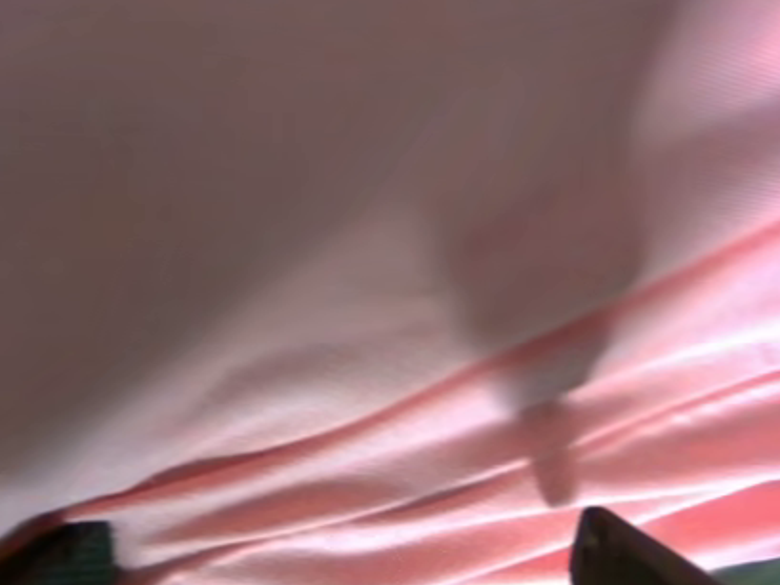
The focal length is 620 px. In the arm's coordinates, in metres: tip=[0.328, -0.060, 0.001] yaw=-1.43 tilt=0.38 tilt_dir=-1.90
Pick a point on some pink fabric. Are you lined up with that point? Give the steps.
Pink fabric: at (313, 273)
Going straight down, the gripper lands at: (307, 499)
Gap right in the picture ≈ 0.003 m
Gap up in the picture ≈ 0.041 m
Picture right, in the arm's axes = (cos(yaw), sin(yaw)) = (cos(-1.43), sin(-1.43)) = (0.140, -0.990)
Picture up, in the arm's axes = (-sin(yaw), cos(yaw)) = (0.990, 0.140)
Move = gap right · picture right + gap up · picture up = 0.003 · (0.140, -0.990) + 0.041 · (0.990, 0.140) = (0.041, 0.003) m
Target = tip + move = (0.328, -0.060) + (0.041, 0.003) = (0.369, -0.057) m
Distance to move = √(0.041² + 0.003²) = 0.041 m
Lined up (within 0.02 m)? 0.041 ≥ 0.02, so no
